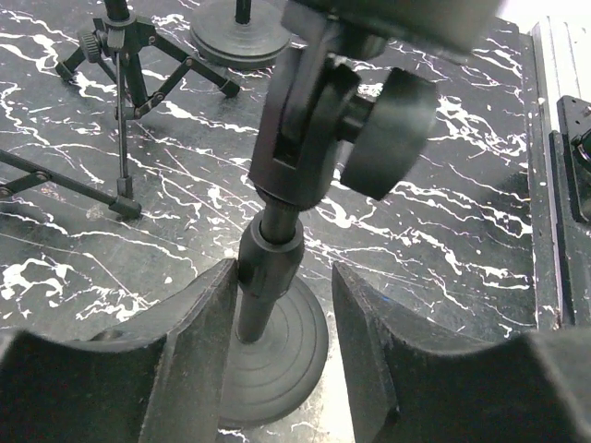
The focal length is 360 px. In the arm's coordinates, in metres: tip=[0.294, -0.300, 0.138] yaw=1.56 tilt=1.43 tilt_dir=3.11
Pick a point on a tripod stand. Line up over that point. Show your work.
Tripod stand: pixel (122, 32)
Spot straight below the gripper: (284, 268)
Gap right in the picture ≈ -0.112 m
Gap up in the picture ≈ 0.177 m
Picture right, in the arm's axes = (cos(yaw), sin(yaw)) = (cos(1.56), sin(1.56)) = (0.011, 1.000)
Picture up, in the arm's axes = (-sin(yaw), cos(yaw)) = (-1.000, 0.011)
Move = gap right × picture right + gap up × picture up = -0.112 × (0.011, 1.000) + 0.177 × (-1.000, 0.011) = (-0.178, -0.110) m
Goal = tip + move = (0.294, -0.300) + (-0.178, -0.110) = (0.116, -0.410) m
Length of the move = √((-0.178)² + (-0.110)²) = 0.209 m
Lined up before moving (within 0.02 m)? 0.209 ≥ 0.02, so no
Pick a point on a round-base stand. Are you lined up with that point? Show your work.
Round-base stand: pixel (249, 46)
Spot straight below the gripper: (284, 268)
Gap right in the picture ≈ -0.027 m
Gap up in the picture ≈ 0.301 m
Picture right, in the arm's axes = (cos(yaw), sin(yaw)) = (cos(1.56), sin(1.56)) = (0.011, 1.000)
Picture up, in the arm's axes = (-sin(yaw), cos(yaw)) = (-1.000, 0.011)
Move = gap right × picture right + gap up × picture up = -0.027 × (0.011, 1.000) + 0.301 × (-1.000, 0.011) = (-0.301, -0.024) m
Goal = tip + move = (0.294, -0.300) + (-0.301, -0.024) = (-0.007, -0.324) m
Length of the move = √((-0.301)² + (-0.024)²) = 0.302 m
Lined up (within 0.02 m)? 0.302 ≥ 0.02, so no
